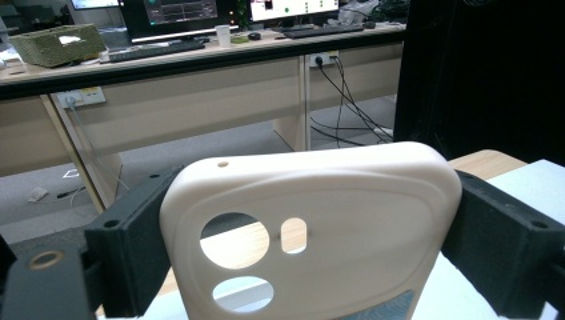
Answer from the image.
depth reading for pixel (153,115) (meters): 1.45
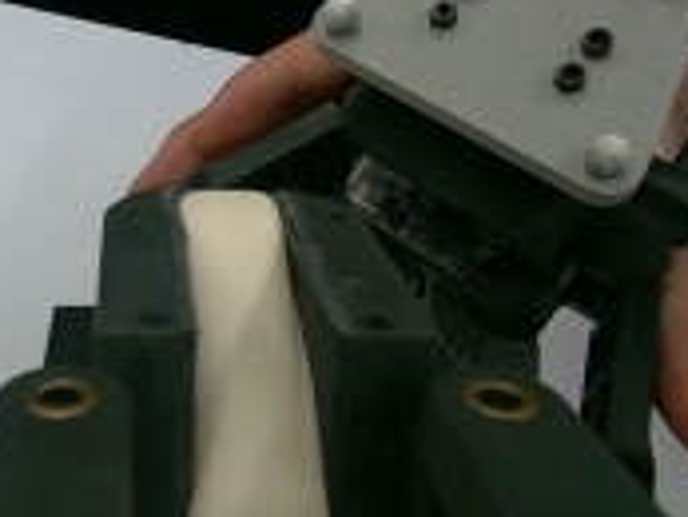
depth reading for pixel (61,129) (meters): 0.40
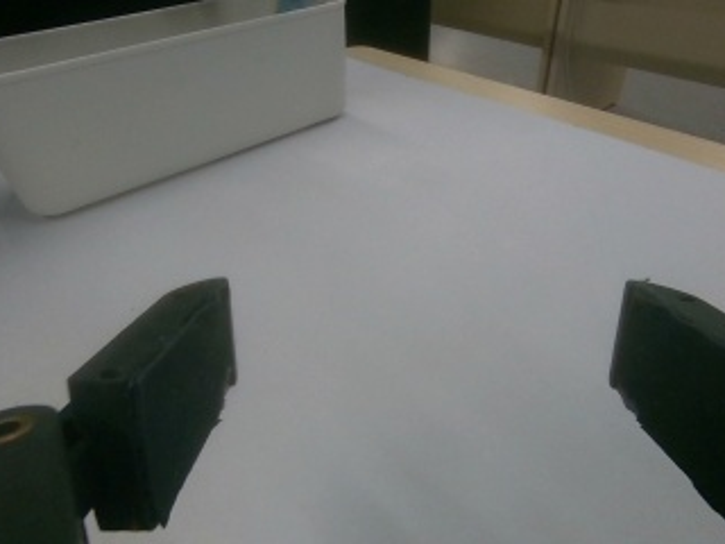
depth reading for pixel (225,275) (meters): 0.28
